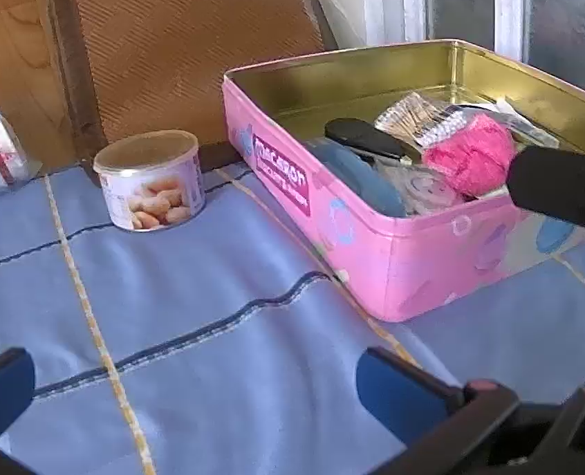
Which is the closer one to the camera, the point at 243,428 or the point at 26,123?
the point at 243,428

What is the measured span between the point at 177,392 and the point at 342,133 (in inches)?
11.67

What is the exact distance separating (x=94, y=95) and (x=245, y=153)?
0.218 meters

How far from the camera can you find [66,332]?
293mm

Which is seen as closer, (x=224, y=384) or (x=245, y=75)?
(x=224, y=384)

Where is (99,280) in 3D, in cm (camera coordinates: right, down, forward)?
(-13.3, 3.0, 33.8)

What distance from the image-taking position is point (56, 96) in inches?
21.54

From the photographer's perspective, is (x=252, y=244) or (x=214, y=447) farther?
(x=252, y=244)

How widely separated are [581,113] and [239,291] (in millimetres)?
369

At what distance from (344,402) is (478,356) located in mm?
82

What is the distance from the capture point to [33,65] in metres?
0.525

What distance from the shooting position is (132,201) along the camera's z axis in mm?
374

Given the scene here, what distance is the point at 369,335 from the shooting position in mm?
285

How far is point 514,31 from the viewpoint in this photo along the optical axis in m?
0.576

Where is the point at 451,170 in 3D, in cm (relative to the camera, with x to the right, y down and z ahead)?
(11.9, -4.9, 36.9)

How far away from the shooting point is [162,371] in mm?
266

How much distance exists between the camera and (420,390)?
0.108m
